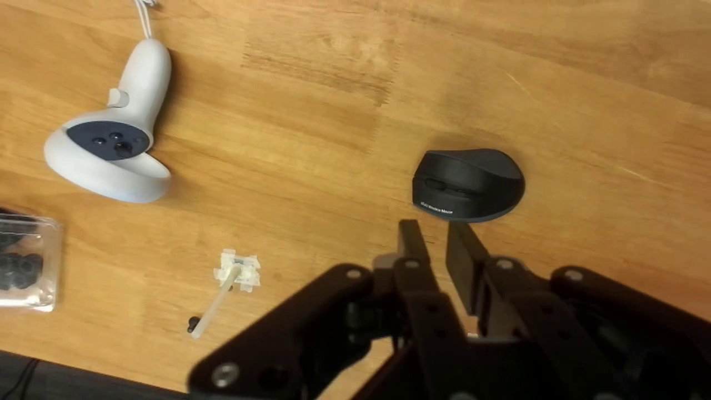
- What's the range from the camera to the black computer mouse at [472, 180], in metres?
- It's 0.354 m away.
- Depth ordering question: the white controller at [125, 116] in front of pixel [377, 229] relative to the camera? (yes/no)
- Yes
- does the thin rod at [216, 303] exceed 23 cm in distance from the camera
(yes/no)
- Yes
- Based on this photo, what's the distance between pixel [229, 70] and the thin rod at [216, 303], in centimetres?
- The distance is about 21.7 cm.
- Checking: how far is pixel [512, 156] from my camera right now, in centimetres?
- The camera is 38.8 cm from pixel [512, 156].
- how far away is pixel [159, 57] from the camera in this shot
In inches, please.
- 13.7 in or so.
